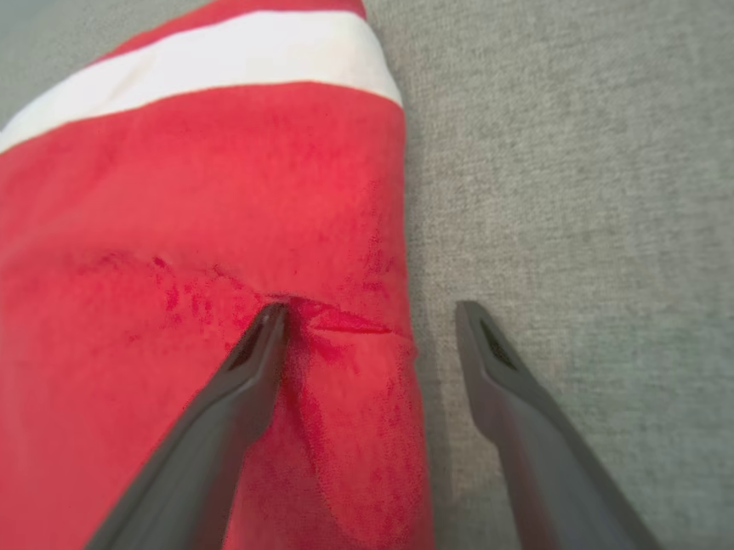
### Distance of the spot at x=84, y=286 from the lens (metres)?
about 0.12 m

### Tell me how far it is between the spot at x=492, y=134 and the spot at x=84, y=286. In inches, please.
about 5 in

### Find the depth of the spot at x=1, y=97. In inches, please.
about 10 in

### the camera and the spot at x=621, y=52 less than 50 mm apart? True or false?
false

